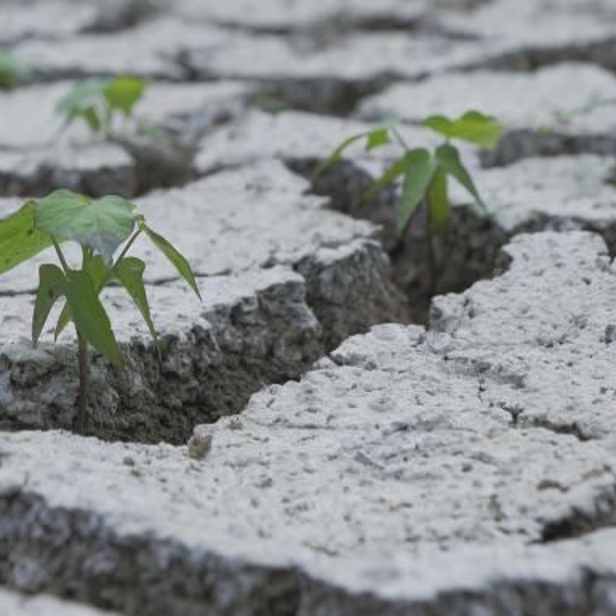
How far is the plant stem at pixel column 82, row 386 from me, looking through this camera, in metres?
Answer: It's about 1.090 metres away.
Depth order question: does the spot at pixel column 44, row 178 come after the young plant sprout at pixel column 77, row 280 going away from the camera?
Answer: yes
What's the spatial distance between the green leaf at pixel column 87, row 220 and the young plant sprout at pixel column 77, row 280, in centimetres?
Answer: Around 5.3 centimetres.
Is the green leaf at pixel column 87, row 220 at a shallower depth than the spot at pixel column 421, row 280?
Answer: yes
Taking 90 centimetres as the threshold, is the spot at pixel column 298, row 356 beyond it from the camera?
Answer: yes
